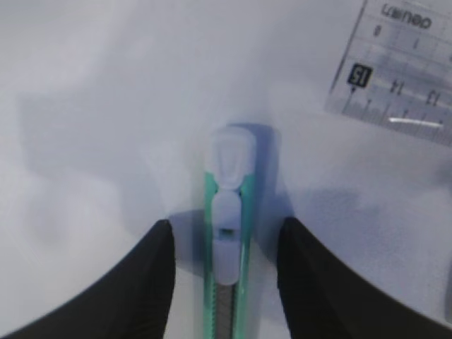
How far must I translate sideways so my jaws align with the mint-green plastic snap-off knife @ (231, 155)? Give it in centimeters.
right: 0.2 centimeters
Identify whether the end effector should move up or down in the wrist image to point at the mint-green plastic snap-off knife @ (231, 155).
up
